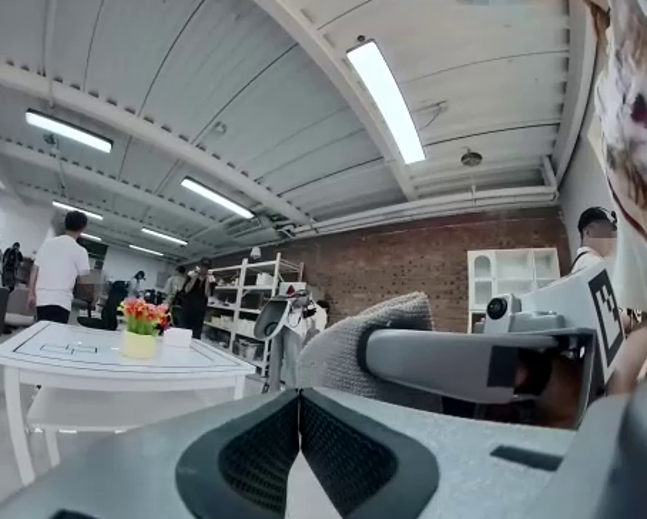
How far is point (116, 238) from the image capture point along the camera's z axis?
4.343 metres

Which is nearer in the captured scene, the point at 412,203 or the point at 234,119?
the point at 234,119

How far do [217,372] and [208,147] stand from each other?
289.4 centimetres

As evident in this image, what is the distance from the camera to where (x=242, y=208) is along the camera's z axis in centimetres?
326.7

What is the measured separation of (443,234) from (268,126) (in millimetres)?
2620

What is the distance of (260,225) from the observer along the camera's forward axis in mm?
4087

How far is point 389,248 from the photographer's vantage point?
3.271m

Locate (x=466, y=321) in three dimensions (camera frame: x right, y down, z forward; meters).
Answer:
(1.802, 0.726, 2.407)

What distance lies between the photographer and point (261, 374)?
10.178ft

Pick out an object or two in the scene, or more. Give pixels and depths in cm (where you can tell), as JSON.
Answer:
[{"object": "pot", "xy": [137, 345], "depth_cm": 51.6}, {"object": "cloth", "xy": [376, 318]}]

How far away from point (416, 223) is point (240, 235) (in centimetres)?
355.9

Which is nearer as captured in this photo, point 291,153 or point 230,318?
point 291,153

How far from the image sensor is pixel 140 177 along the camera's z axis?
2.974 metres

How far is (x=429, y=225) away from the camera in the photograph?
119.31 inches

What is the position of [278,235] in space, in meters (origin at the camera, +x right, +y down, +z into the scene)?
(-0.934, -0.505, 4.462)

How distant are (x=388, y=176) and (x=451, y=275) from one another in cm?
156.1

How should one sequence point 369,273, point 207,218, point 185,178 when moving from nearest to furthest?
point 185,178 → point 369,273 → point 207,218

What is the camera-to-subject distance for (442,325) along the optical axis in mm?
2558
